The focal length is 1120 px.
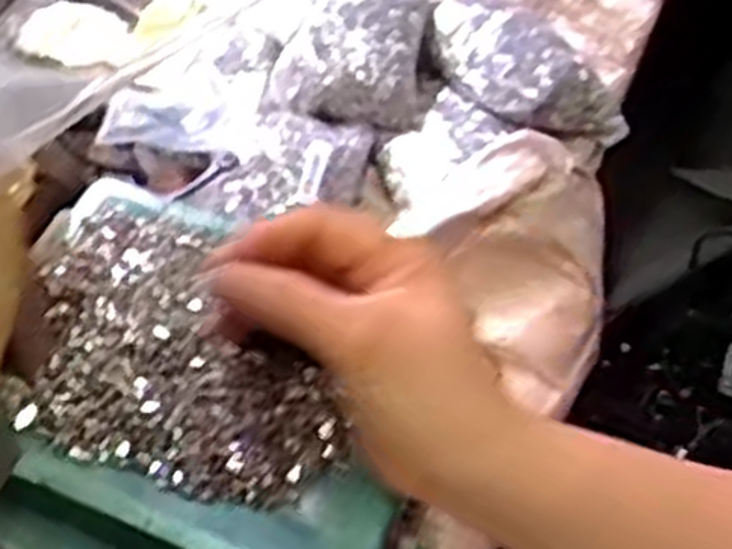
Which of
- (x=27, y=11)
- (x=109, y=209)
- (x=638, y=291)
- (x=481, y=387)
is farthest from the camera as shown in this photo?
(x=638, y=291)

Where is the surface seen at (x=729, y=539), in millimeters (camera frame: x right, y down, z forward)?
(127, 93, 407)

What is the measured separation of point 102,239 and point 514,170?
21.1 cm

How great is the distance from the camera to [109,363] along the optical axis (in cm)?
45.7

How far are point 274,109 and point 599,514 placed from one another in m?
0.301

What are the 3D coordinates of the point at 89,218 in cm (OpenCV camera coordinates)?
(-12.7, -2.6, 50.7)

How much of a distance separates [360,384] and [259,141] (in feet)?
0.749

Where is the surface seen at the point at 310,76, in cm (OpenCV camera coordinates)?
(-3.0, -10.9, 61.4)

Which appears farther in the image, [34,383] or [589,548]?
[34,383]

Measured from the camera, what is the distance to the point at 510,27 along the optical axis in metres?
0.626

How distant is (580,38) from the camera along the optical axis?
0.688 m

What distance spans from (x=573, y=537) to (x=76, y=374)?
206 millimetres

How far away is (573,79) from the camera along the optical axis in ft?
2.033

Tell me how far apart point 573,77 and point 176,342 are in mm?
283

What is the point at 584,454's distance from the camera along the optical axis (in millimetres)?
405

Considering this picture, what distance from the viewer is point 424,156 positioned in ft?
1.978

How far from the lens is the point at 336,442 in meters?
0.452

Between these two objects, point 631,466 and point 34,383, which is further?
point 34,383

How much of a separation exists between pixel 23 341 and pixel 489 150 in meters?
0.258

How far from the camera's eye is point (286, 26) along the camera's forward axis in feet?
2.081

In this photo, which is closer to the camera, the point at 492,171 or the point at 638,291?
the point at 492,171

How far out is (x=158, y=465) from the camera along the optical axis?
0.439 meters

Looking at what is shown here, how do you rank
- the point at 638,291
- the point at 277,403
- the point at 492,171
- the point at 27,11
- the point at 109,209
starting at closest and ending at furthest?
the point at 277,403
the point at 109,209
the point at 492,171
the point at 27,11
the point at 638,291
